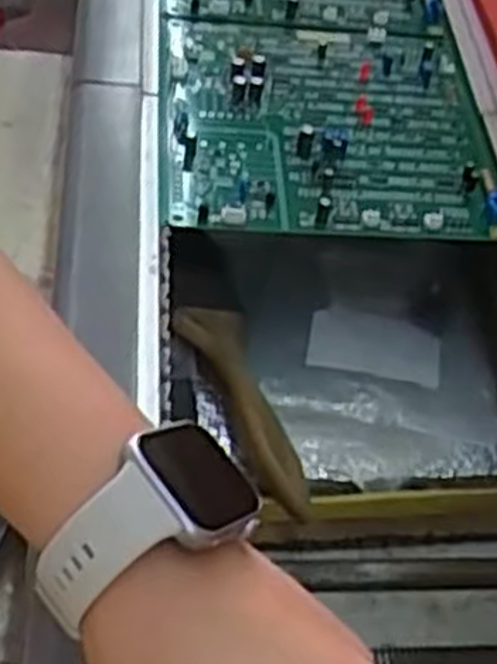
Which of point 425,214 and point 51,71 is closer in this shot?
point 425,214

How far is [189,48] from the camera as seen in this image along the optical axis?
57.7cm

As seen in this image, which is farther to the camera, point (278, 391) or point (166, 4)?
point (166, 4)

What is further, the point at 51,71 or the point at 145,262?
the point at 51,71

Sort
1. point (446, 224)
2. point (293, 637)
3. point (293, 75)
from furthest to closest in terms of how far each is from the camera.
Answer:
point (293, 75), point (446, 224), point (293, 637)

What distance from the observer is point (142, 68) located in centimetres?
55.2

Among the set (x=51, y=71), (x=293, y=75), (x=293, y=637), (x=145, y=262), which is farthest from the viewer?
(x=51, y=71)

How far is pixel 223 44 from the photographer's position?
58.2 centimetres

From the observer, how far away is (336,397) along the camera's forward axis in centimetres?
53.6

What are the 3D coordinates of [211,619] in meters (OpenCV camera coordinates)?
(-0.010, 0.076, 0.272)

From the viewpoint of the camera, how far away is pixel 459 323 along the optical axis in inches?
23.00

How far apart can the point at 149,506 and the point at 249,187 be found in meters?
0.28

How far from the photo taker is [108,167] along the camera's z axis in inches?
19.82

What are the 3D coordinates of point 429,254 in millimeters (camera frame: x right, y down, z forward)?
(108, -46, 591)

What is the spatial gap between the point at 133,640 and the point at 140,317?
0.20 metres

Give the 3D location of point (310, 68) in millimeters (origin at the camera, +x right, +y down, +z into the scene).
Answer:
(37, -157, 586)

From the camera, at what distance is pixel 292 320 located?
56.4 centimetres

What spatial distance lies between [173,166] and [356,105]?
0.12 metres

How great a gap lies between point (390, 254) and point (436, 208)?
77 millimetres

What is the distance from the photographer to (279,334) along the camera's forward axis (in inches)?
21.85

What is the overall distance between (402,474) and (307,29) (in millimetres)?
278

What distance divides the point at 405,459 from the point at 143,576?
0.897 feet

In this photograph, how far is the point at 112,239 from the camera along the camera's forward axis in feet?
1.55
